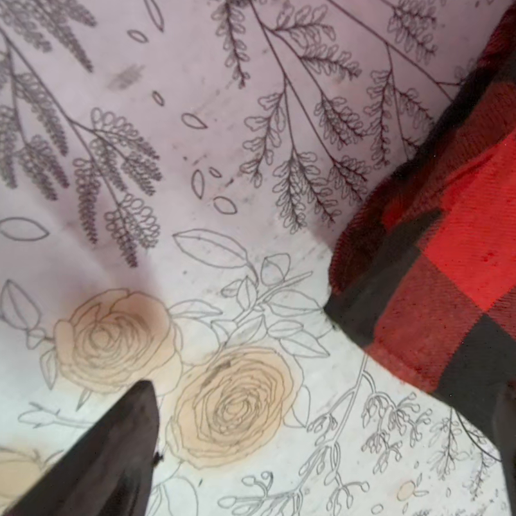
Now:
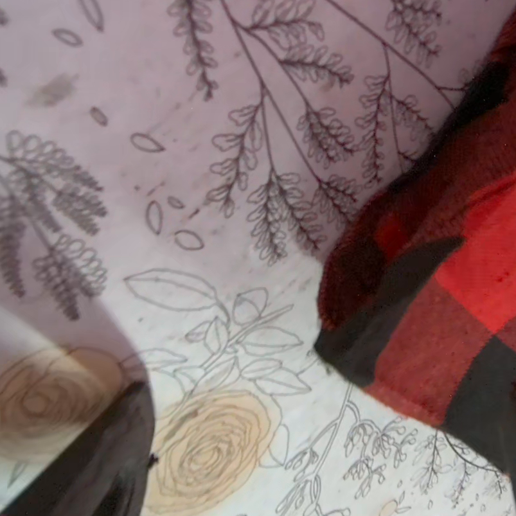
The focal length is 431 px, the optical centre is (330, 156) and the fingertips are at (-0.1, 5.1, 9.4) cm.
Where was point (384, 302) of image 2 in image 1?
[378, 268]
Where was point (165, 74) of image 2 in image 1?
[209, 66]
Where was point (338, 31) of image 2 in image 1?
[347, 33]
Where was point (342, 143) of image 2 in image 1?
[353, 128]
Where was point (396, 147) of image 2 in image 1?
[401, 134]
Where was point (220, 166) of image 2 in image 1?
[251, 143]
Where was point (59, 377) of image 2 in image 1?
[120, 316]
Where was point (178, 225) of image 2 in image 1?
[217, 192]
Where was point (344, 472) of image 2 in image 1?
[361, 443]
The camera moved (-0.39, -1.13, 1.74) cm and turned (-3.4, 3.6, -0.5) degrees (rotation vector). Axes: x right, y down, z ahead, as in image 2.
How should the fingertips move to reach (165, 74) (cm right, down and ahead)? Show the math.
Match in image 1: (209, 66)
Lens distortion: small
With the camera's turn undone = (209, 66) rotated by (3.4, -3.6, 0.5) degrees = (178, 36)
Parallax in y = 36 − 74 = -38 px
Pixels from centre = 36 − 156 = -120 px
Depth = (focal length × move down − pixels from centre × move ahead) ÷ parallax = (431 × (-1.13) − (-120) × 1.74) ÷ (-38) = (-487.03 − (-208.8)) ÷ (-38) = -278.23 ÷ (-38) = 7.3 cm
Right of the camera = (x − centre x) × depth ÷ focal length = (165 − 330) × 7.3 ÷ 431 = -2.8 cm
Down from the camera = (y − centre y) × depth ÷ focal length = (74 − 156) × 7.3 ÷ 431 = -1.4 cm
From the fingertips = (right, down, depth) − fingertips = (-2.8, -1.4, 7.3) − (-0.1, 5.1, 9.4) = (-2.7, -6.5, -2.1) cm
Between the fingers? no
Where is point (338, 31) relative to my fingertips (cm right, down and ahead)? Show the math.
Match in image 1: (347, 33)
Lens distortion: small
With the camera's turn undone = (347, 33) rotated by (3.4, -3.6, 0.5) degrees = (321, 5)
Parallax in y = 5 − 31 = -26 px
Pixels from centre = 5 − 156 = -151 px
Depth = (focal length × move down − pixels from centre × move ahead) ÷ parallax = (431 × (-1.13) − (-151) × 1.74) ÷ (-26) = (-487.03 − (-262.74)) ÷ (-26) = -224.29 ÷ (-26) = 8.6 cm
Right of the camera ≈ 0.2 cm
Down from the camera ≈ -2.3 cm
From the fingertips = (right, down, depth) − fingertips = (0.2, -2.3, 8.6) − (-0.1, 5.1, 9.4) = (0.3, -7.4, -0.8) cm
Between the fingers? no
